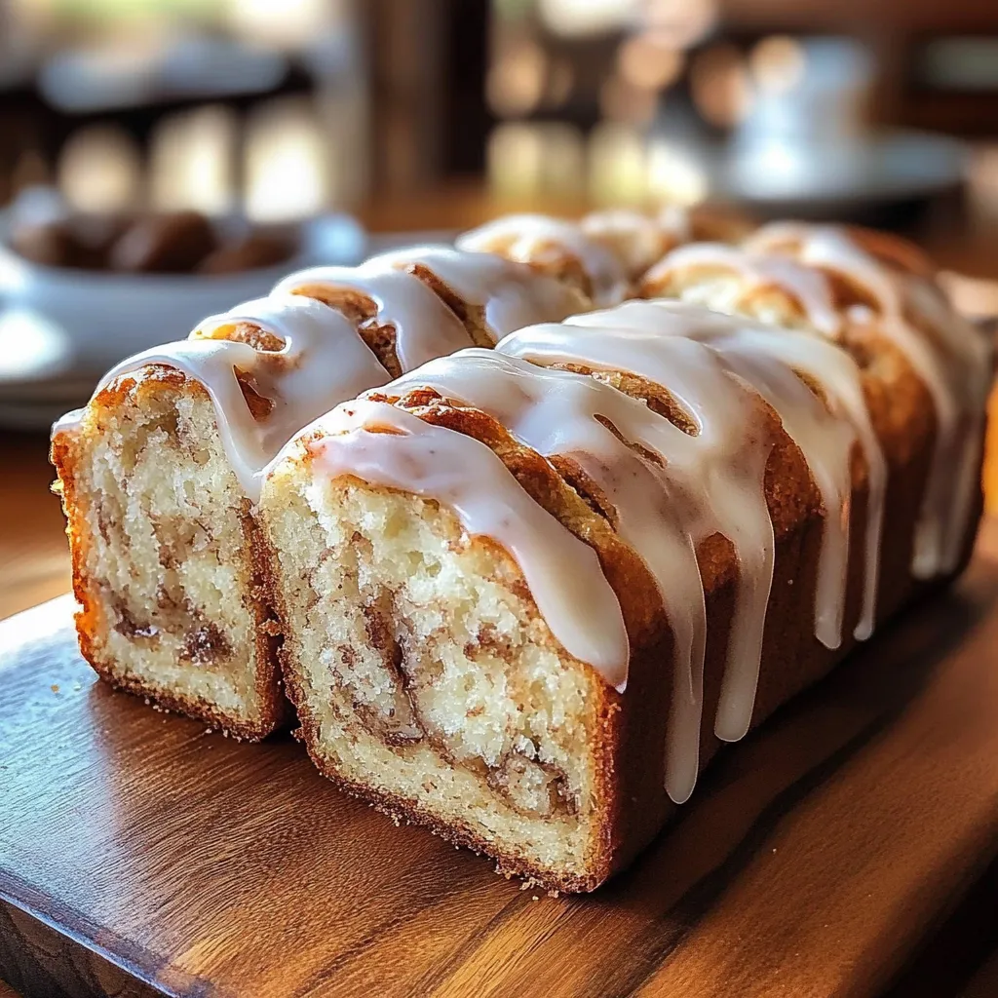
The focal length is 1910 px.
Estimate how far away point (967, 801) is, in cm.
44.7
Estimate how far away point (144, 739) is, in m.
0.464
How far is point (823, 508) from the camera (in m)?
0.470
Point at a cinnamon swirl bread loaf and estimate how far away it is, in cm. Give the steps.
Pixel: (599, 559)
Endpoints: (295, 705), (984, 380)
Size in the image = sqrt((984 - 295)**2 + (705 - 380)**2) = 762 px
Physical size ~ 17.0 cm
Distance from the camera = focal length * physical size / size in the image = 1910 * 17.0 / 762 = 42.6 cm
